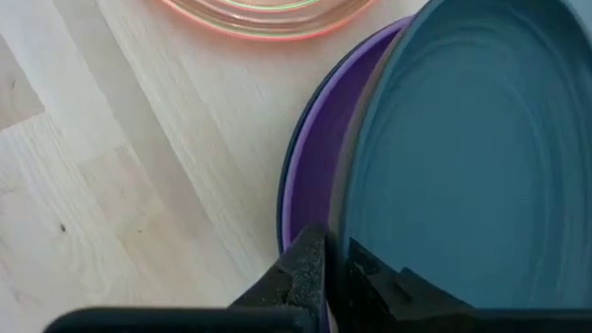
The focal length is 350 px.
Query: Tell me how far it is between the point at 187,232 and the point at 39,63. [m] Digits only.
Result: 0.184
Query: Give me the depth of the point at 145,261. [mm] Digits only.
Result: 304
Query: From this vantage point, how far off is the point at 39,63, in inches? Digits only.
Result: 10.9
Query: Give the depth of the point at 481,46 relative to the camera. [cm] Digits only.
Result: 14.6
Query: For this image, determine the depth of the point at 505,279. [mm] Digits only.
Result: 160
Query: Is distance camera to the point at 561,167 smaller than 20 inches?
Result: yep
